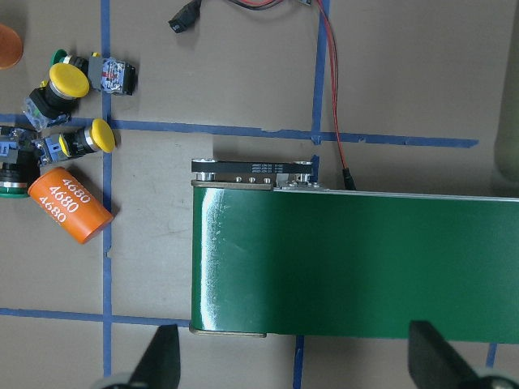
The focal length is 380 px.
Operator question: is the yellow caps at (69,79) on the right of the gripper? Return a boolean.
false
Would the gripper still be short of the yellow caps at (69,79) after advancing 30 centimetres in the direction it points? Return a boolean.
false
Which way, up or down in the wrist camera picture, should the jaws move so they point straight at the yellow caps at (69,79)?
up
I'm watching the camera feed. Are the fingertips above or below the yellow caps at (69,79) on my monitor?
below
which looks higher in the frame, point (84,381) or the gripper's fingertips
the gripper's fingertips
